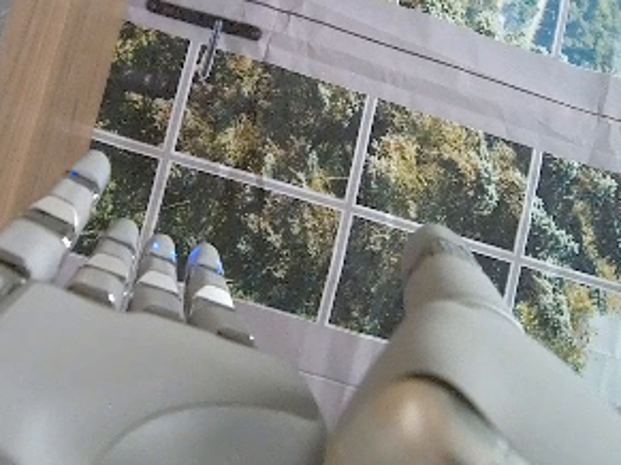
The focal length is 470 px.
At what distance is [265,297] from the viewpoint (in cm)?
50.0

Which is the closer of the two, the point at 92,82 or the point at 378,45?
the point at 92,82

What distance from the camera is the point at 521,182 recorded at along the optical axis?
0.580 m

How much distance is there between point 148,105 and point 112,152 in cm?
6.0

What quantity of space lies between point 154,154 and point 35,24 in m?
0.225

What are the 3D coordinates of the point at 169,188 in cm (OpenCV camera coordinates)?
(-14.9, -4.2, 47.6)

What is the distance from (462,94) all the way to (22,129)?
45.9 centimetres

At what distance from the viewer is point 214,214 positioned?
0.487m

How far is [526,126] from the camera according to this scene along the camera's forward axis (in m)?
0.582

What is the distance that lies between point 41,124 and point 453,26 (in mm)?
454

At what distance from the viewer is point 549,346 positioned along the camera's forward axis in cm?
58.7

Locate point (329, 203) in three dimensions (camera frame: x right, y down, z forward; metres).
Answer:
(0.016, -0.029, 0.517)

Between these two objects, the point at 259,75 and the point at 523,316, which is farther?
the point at 523,316

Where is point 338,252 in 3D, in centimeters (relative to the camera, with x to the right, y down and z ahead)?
(2.5, 1.9, 51.9)

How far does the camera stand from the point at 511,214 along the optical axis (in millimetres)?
576

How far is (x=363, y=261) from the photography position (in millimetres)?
527

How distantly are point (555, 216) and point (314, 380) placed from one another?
0.320 metres

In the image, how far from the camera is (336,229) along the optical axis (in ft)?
1.701

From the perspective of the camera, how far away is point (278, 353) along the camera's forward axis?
504 mm

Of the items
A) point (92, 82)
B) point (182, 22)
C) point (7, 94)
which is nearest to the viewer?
point (7, 94)

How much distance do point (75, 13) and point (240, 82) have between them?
202 mm

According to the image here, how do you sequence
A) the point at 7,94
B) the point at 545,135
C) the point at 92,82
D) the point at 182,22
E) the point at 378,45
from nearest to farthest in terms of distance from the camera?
the point at 7,94 < the point at 92,82 < the point at 182,22 < the point at 378,45 < the point at 545,135

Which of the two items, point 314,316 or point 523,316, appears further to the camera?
point 523,316
